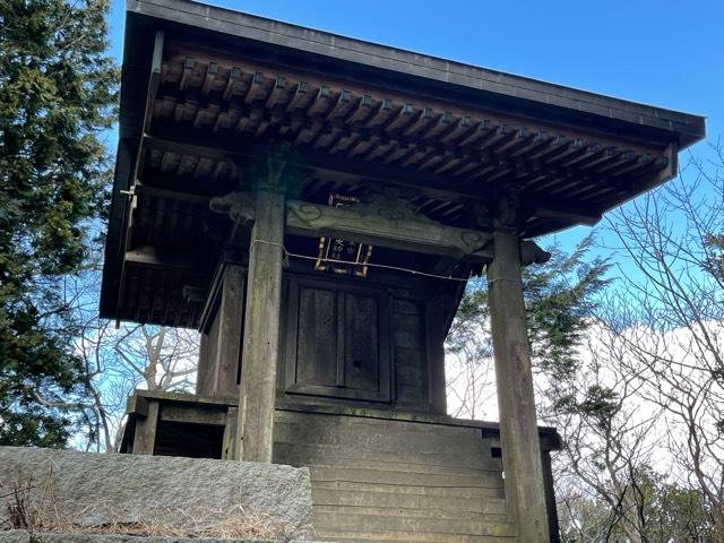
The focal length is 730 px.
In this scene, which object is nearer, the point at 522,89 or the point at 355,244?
the point at 522,89

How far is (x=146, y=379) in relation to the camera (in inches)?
874

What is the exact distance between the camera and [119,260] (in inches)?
377

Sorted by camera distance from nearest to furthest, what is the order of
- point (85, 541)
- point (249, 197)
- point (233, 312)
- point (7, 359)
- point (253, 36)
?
point (85, 541)
point (253, 36)
point (249, 197)
point (233, 312)
point (7, 359)

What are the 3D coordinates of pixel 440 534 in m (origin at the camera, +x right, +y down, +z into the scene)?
(0.70, 2.33, 6.44)

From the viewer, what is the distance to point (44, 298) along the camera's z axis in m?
13.3

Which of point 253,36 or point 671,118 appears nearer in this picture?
point 253,36

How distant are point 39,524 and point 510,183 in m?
5.84

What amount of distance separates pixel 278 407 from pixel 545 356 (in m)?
9.19

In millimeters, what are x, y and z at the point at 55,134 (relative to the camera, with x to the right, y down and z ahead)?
(-5083, -2283, 12078)

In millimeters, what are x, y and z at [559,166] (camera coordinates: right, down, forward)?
(1981, -1050, 7297)

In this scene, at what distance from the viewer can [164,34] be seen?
18.3 feet

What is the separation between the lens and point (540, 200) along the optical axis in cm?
791

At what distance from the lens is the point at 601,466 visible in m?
14.4

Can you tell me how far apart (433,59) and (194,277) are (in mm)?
5199

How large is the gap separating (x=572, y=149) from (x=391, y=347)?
3.22 m

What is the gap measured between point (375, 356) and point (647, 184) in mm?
3558

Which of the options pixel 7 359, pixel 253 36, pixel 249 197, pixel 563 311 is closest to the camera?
pixel 253 36

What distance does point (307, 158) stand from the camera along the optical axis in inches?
277

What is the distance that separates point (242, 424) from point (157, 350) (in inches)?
709

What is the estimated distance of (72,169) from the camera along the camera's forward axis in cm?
1277

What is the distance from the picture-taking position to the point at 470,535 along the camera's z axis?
6.52 meters
